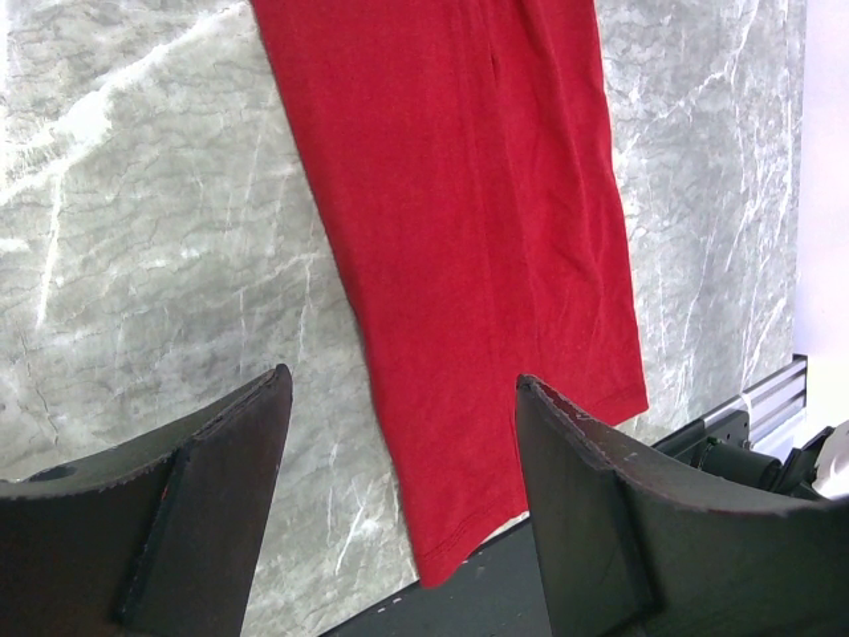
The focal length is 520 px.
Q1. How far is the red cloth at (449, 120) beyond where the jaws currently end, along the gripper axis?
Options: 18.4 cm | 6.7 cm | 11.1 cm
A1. 18.4 cm

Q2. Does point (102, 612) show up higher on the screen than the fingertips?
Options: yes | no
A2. no

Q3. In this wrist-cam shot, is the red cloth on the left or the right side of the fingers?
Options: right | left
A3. right

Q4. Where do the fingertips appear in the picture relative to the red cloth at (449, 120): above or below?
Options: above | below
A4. below

